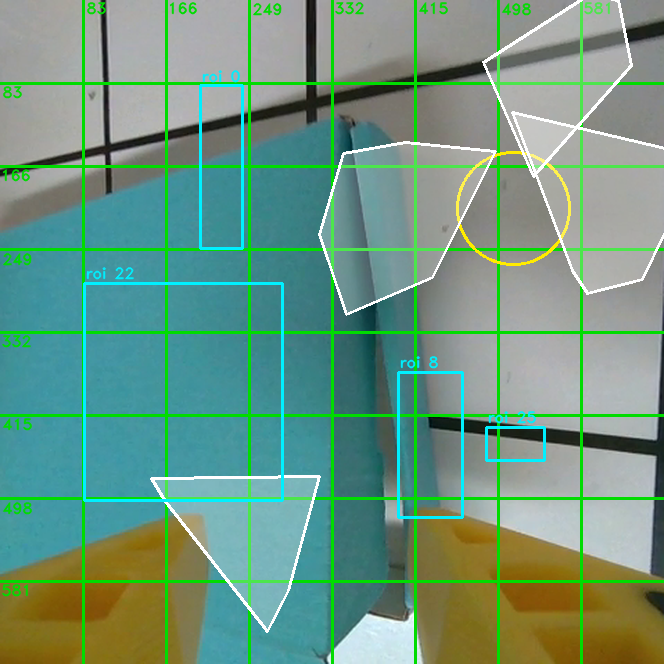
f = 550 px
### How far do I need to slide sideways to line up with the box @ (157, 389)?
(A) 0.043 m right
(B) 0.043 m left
B

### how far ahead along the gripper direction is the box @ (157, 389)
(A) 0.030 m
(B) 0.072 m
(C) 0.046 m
B

